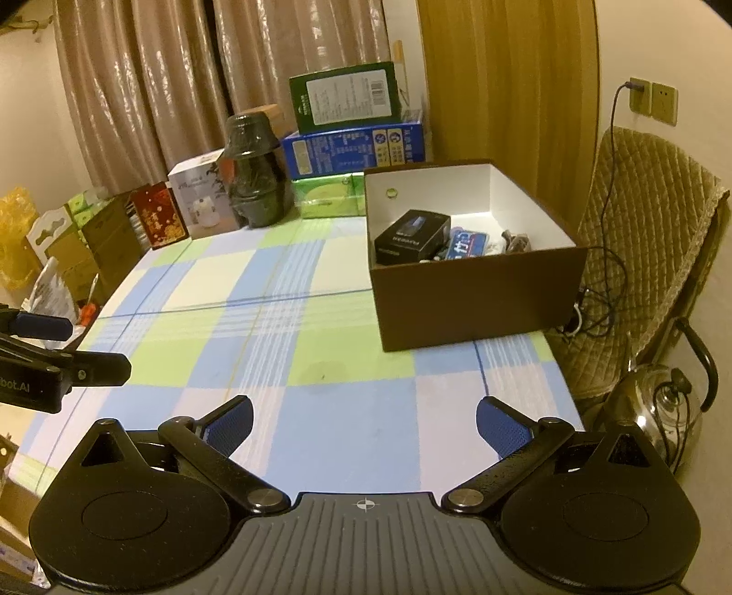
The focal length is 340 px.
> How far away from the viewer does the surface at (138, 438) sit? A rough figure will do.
7 centimetres.
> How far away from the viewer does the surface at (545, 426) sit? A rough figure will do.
9 centimetres.
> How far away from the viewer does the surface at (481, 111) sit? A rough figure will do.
71 centimetres.
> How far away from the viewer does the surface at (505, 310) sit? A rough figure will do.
37 centimetres.
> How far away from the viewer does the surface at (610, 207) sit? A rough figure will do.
67 centimetres.
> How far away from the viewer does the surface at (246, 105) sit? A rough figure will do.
137 centimetres.
